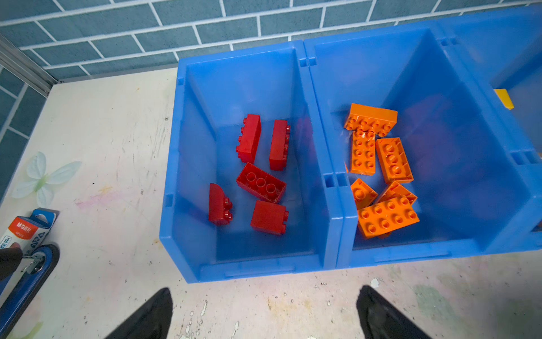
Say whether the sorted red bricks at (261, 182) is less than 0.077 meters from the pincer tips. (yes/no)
No.

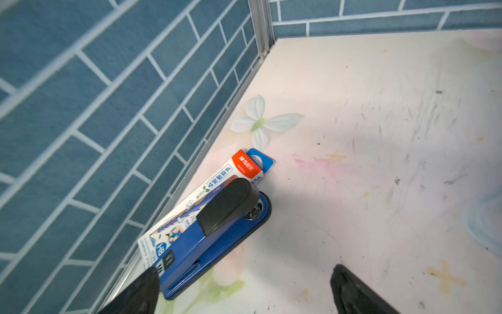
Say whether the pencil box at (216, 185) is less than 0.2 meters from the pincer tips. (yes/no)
Yes.

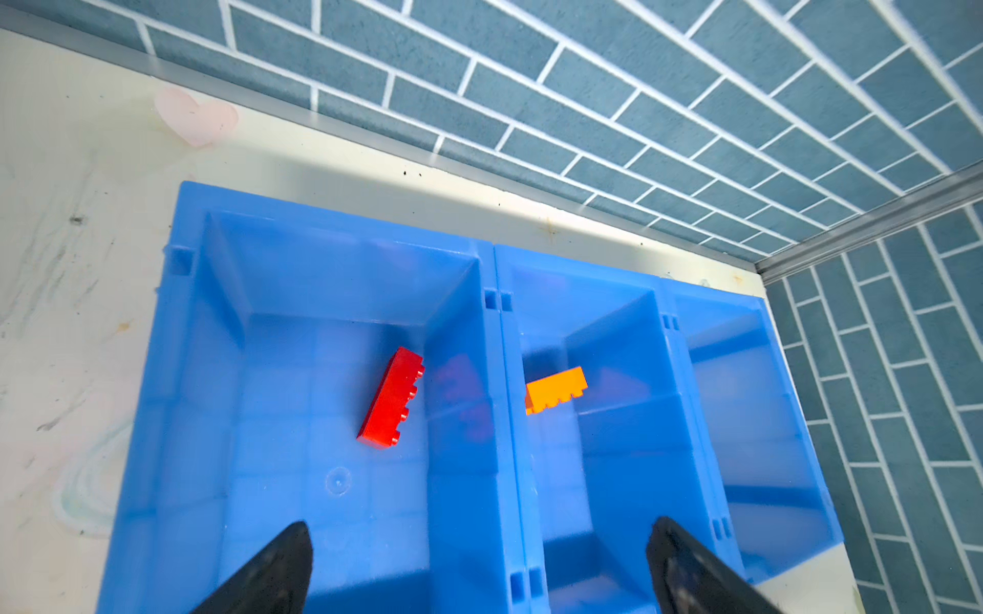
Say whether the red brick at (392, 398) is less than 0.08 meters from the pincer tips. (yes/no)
No.

